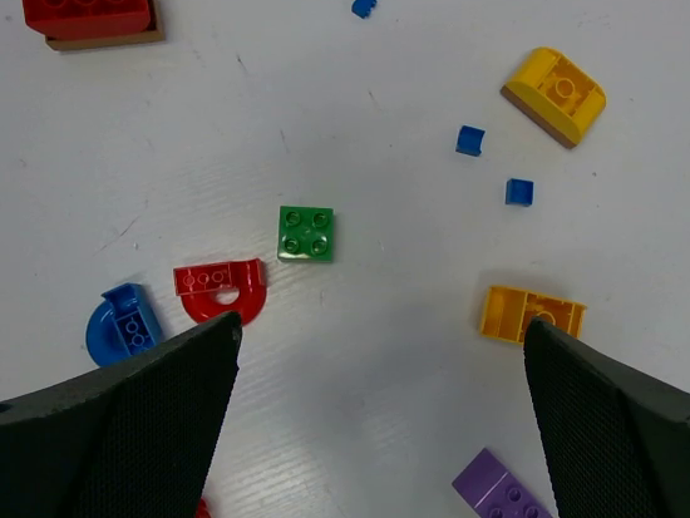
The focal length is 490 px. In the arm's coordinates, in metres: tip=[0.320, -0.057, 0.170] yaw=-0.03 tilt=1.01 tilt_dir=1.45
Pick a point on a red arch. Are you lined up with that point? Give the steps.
Red arch: at (220, 290)
Spot straight below the gripper: (356, 323)
Error right in the picture ≈ -0.082 m
Error up in the picture ≈ 0.019 m
Picture right, in the arm's axes = (cos(yaw), sin(yaw)) = (cos(-0.03), sin(-0.03)) = (1.000, -0.030)
Picture up, in the arm's axes = (-sin(yaw), cos(yaw)) = (0.030, 1.000)
Move = error right * picture right + error up * picture up = -0.082 * (1.000, -0.030) + 0.019 * (0.030, 1.000) = (-0.081, 0.021) m
Target = tip + move = (0.320, -0.057) + (-0.081, 0.021) = (0.239, -0.036) m
Length of the move = sqrt((-0.081)^2 + 0.021^2) = 0.084 m
Lined up (within 0.02 m)? 0.084 >= 0.02, so no
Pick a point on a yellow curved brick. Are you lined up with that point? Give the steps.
Yellow curved brick: at (553, 93)
Spot straight below the gripper: (356, 323)
Error right in the picture ≈ 0.121 m
Error up in the picture ≈ 0.147 m
Picture right, in the arm's axes = (cos(yaw), sin(yaw)) = (cos(-0.03), sin(-0.03)) = (1.000, -0.030)
Picture up, in the arm's axes = (-sin(yaw), cos(yaw)) = (0.030, 1.000)
Move = error right * picture right + error up * picture up = 0.121 * (1.000, -0.030) + 0.147 * (0.030, 1.000) = (0.125, 0.143) m
Target = tip + move = (0.320, -0.057) + (0.125, 0.143) = (0.445, 0.086) m
Length of the move = sqrt(0.125^2 + 0.143^2) = 0.190 m
Lined up (within 0.02 m)? 0.190 >= 0.02, so no
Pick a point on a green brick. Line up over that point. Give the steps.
Green brick: at (306, 233)
Spot straight below the gripper: (356, 323)
Error right in the picture ≈ -0.032 m
Error up in the picture ≈ 0.052 m
Picture right, in the arm's axes = (cos(yaw), sin(yaw)) = (cos(-0.03), sin(-0.03)) = (1.000, -0.030)
Picture up, in the arm's axes = (-sin(yaw), cos(yaw)) = (0.030, 1.000)
Move = error right * picture right + error up * picture up = -0.032 * (1.000, -0.030) + 0.052 * (0.030, 1.000) = (-0.030, 0.053) m
Target = tip + move = (0.320, -0.057) + (-0.030, 0.053) = (0.290, -0.004) m
Length of the move = sqrt((-0.030)^2 + 0.053^2) = 0.061 m
Lined up already (within 0.02 m)? 0.061 >= 0.02, so no
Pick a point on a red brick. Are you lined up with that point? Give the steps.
Red brick: at (88, 1)
Spot straight below the gripper: (356, 323)
Error right in the picture ≈ -0.157 m
Error up in the picture ≈ 0.179 m
Picture right, in the arm's axes = (cos(yaw), sin(yaw)) = (cos(-0.03), sin(-0.03)) = (1.000, -0.030)
Picture up, in the arm's axes = (-sin(yaw), cos(yaw)) = (0.030, 1.000)
Move = error right * picture right + error up * picture up = -0.157 * (1.000, -0.030) + 0.179 * (0.030, 1.000) = (-0.152, 0.184) m
Target = tip + move = (0.320, -0.057) + (-0.152, 0.184) = (0.168, 0.127) m
Length of the move = sqrt((-0.152)^2 + 0.184^2) = 0.239 m
Lined up (within 0.02 m)? 0.239 >= 0.02, so no
